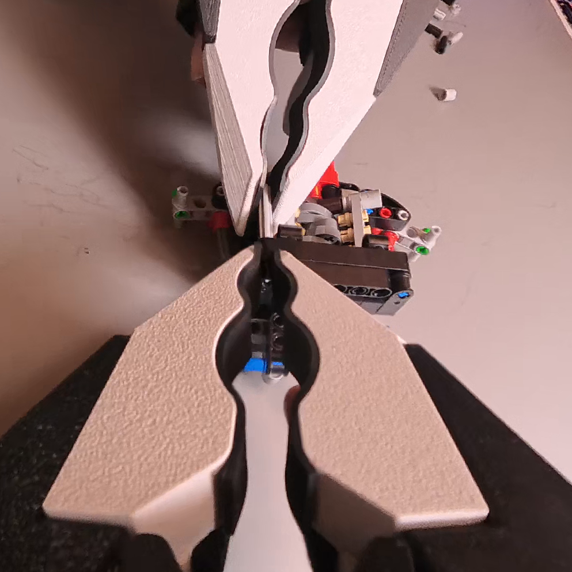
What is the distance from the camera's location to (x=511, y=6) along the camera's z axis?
395mm

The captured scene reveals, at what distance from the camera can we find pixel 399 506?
6.5 centimetres

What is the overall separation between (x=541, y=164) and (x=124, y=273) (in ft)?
0.874

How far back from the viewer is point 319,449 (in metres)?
0.073

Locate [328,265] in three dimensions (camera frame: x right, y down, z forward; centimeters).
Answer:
(1.4, -0.7, 16.1)

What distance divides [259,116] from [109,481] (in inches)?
4.98

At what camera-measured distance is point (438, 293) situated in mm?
231

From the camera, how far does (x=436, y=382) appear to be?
0.086 m

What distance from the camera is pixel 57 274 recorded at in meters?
0.181

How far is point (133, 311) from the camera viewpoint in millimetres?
183

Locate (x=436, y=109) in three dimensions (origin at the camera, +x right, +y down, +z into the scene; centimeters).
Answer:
(9.5, -11.2, 30.1)

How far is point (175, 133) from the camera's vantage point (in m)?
0.232

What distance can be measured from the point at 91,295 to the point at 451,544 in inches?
6.24
